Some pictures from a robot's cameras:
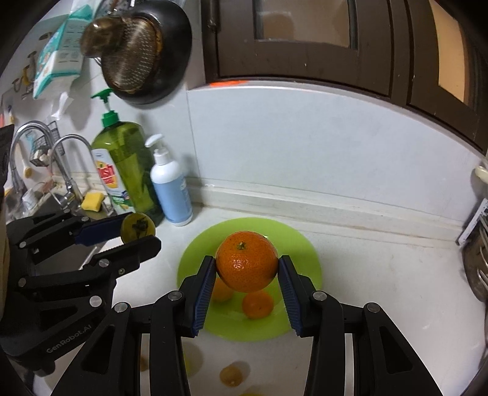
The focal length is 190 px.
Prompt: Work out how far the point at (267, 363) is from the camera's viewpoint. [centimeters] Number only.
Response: 17.9

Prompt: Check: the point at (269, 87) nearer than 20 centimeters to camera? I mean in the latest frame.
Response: no

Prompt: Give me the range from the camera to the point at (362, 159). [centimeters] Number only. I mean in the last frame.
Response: 27.2

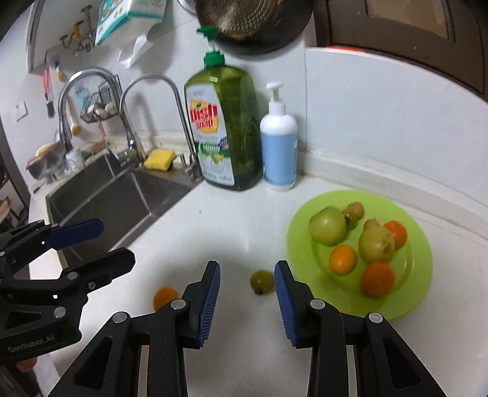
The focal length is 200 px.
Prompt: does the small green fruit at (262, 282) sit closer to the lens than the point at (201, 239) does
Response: yes

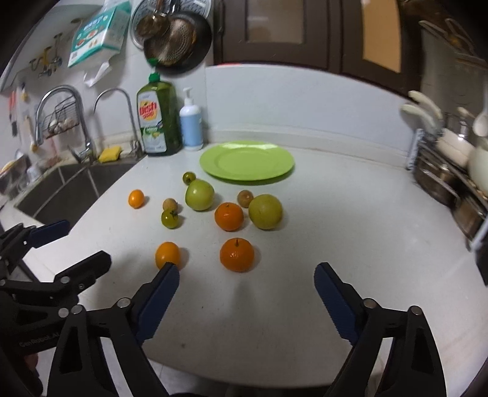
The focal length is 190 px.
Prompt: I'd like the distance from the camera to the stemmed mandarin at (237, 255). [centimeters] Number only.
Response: 20.3

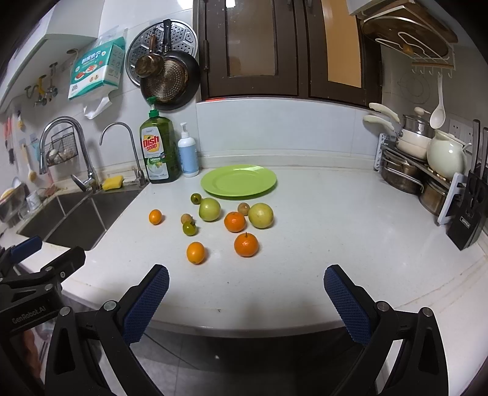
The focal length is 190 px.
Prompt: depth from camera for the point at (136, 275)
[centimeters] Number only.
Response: 27.4

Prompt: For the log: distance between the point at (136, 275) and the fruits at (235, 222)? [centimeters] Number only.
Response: 21.1

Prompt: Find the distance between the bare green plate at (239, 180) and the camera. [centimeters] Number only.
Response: 56.8

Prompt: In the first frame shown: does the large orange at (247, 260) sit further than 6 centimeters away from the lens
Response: yes

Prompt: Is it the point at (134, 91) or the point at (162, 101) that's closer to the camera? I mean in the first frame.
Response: point at (134, 91)

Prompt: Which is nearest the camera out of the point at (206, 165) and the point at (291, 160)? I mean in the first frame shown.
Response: point at (291, 160)

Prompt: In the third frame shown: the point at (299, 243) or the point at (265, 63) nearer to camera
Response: point at (299, 243)

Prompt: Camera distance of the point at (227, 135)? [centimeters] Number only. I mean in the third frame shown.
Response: 55.0

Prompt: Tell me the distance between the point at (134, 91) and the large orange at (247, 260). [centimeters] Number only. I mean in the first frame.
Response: 34.9

